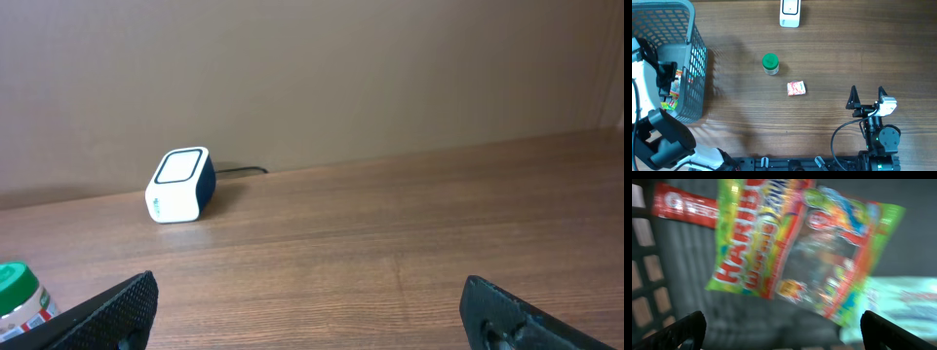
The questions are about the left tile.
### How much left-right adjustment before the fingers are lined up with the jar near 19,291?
28.1 centimeters left

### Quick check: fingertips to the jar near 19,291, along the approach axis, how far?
about 15.5 centimeters

